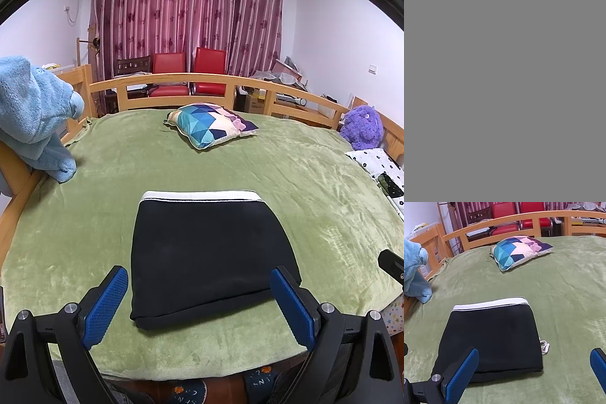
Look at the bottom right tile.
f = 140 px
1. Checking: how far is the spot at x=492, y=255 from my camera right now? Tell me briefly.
Around 0.956 m.
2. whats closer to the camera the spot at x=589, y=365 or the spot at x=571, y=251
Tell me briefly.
The spot at x=589, y=365, by the look of it.
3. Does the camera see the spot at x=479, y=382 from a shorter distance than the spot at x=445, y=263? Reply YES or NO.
YES.
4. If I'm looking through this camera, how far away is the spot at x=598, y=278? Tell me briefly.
The depth is 0.545 m.
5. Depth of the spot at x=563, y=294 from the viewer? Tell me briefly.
It's about 0.524 m away.
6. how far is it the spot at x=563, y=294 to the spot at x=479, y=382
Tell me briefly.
Estimated: 0.444 m.
